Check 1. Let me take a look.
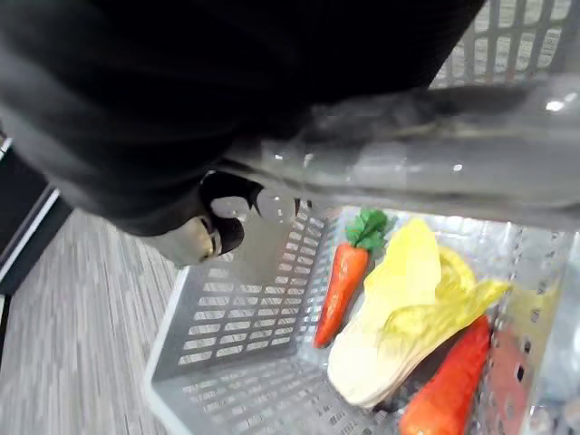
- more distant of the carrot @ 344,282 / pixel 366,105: carrot @ 344,282
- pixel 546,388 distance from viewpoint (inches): 4.6
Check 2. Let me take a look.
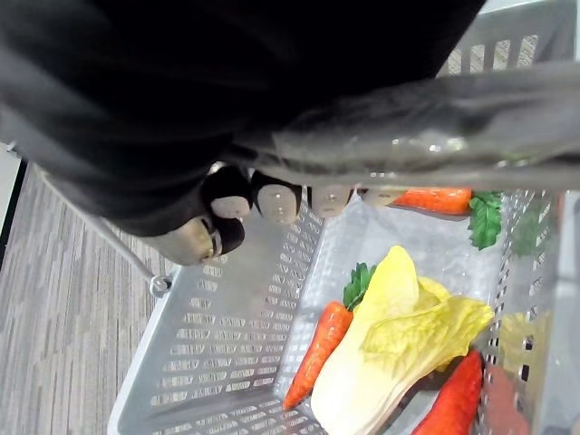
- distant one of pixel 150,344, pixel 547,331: pixel 150,344
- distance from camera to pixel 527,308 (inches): 5.8
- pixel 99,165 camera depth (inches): 2.3
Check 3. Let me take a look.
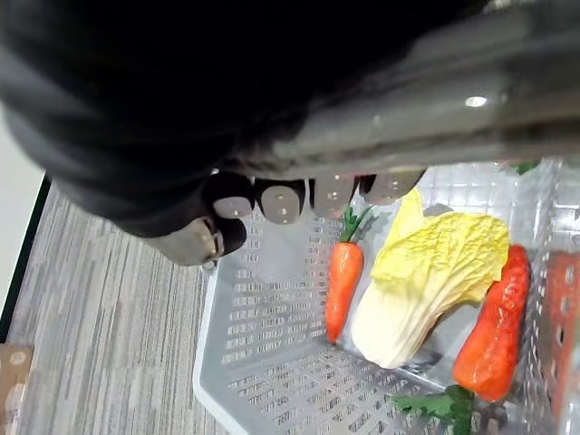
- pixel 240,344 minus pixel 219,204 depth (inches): 6.6
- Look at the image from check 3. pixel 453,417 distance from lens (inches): 9.5
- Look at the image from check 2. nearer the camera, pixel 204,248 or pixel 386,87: pixel 386,87
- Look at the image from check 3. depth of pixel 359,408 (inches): 10.1
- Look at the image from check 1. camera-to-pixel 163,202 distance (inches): 2.9
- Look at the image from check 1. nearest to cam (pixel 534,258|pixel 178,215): pixel 178,215
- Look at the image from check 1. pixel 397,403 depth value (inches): 10.6
